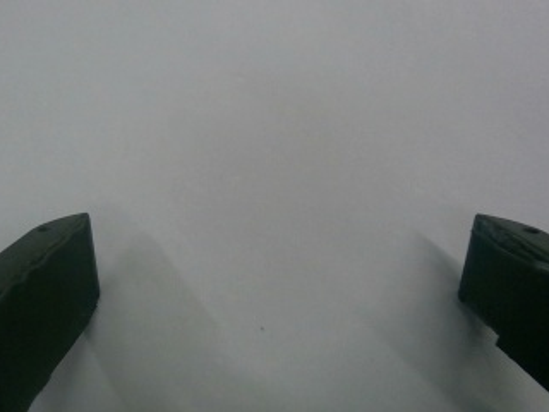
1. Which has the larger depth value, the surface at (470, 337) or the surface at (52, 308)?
the surface at (470, 337)
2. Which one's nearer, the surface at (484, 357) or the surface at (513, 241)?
the surface at (513, 241)
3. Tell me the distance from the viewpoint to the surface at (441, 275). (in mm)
about 105 mm
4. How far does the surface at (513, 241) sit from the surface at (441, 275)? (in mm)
about 31 mm
